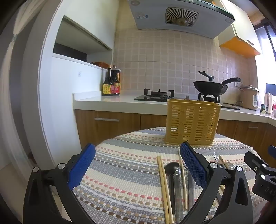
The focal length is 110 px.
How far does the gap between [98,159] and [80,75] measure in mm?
546

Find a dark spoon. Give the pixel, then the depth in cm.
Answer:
(171, 174), 20.4 cm

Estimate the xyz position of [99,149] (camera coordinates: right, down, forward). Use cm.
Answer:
(-12.1, 11.2, 30.9)

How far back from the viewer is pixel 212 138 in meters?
0.293

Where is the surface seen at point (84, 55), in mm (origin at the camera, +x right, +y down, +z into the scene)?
(-620, -687, 991)

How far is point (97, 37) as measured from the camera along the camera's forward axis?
656mm

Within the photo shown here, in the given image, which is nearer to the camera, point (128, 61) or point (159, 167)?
point (159, 167)

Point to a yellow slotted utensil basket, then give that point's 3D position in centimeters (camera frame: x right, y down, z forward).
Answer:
(192,121), at (16.9, 2.3, 29.8)

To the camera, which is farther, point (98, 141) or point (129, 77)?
point (129, 77)

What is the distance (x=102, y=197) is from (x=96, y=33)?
98.0 cm

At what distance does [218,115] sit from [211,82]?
451 millimetres

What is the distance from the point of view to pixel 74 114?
1.853 ft

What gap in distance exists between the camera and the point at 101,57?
100.5 cm

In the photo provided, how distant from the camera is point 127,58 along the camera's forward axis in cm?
99.9

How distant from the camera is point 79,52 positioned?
2.898 ft

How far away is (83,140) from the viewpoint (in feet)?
1.986

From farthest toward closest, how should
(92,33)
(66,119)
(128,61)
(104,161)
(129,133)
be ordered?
1. (128,61)
2. (92,33)
3. (66,119)
4. (129,133)
5. (104,161)

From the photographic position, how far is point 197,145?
1.007ft

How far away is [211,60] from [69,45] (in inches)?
57.20
